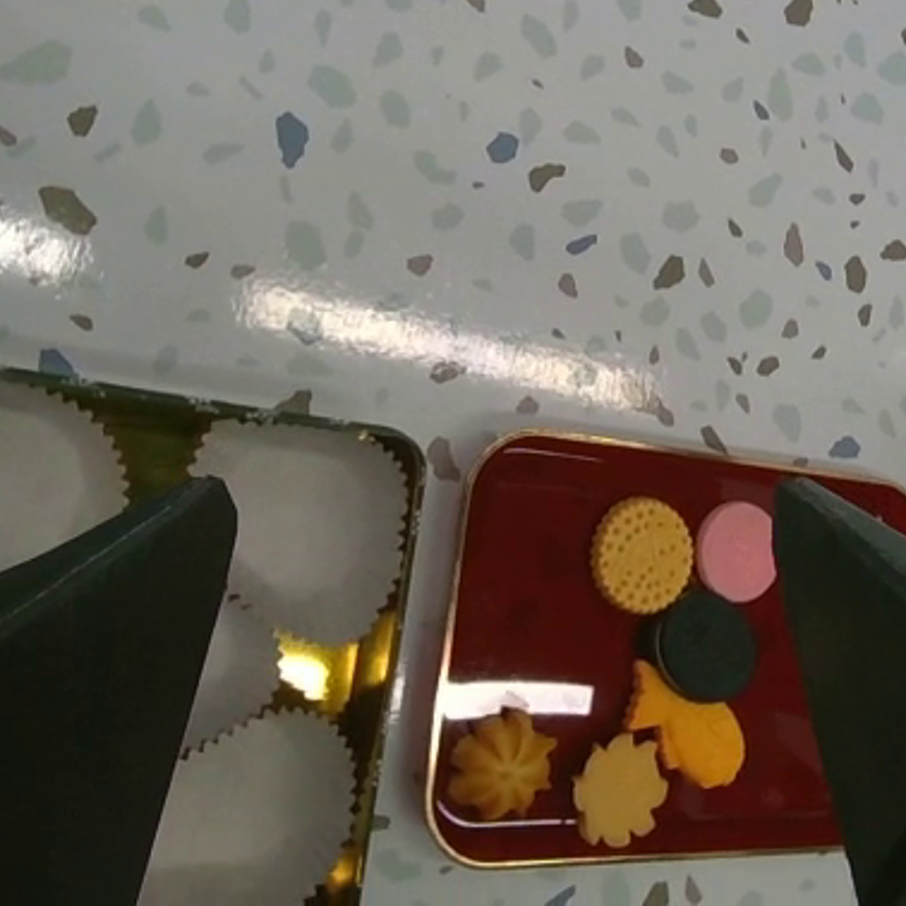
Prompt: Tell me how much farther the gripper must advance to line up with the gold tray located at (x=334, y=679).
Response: 46 millimetres.

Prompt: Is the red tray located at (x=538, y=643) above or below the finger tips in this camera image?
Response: Below.

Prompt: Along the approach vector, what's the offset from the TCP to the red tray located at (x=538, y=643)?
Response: 81 millimetres.

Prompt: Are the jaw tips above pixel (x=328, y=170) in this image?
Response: No.

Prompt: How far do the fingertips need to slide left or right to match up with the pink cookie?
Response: Right 92 millimetres.

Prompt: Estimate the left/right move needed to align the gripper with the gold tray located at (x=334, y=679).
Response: Left 66 millimetres.

